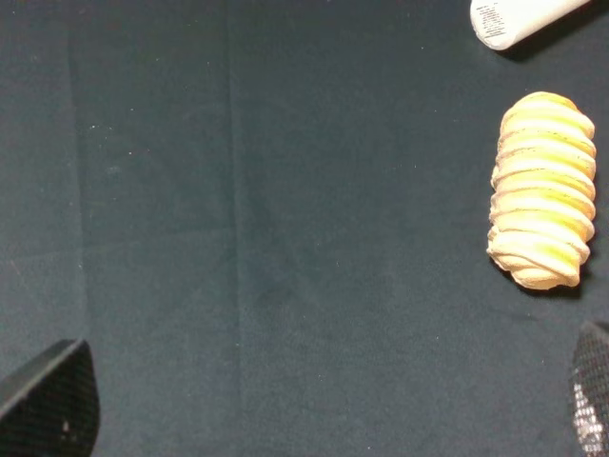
### Point [276, 278] is how far from the camera?
38.4cm.

### What's the camera's distance to point [402, 72]?
47.4cm.

### Between point [503, 143] and point [309, 421], which is nearer the lens?
Point [309, 421].

### In this image, which is closer: point [604, 216] or point [286, 51]?
Point [604, 216].

### Estimate depth: point [506, 188].
38.0cm.

### How far is point [286, 51] to point [506, 188]?
21.8cm.

### Kindly provide the distance between point [402, 72] and point [503, 143].
10.9cm.

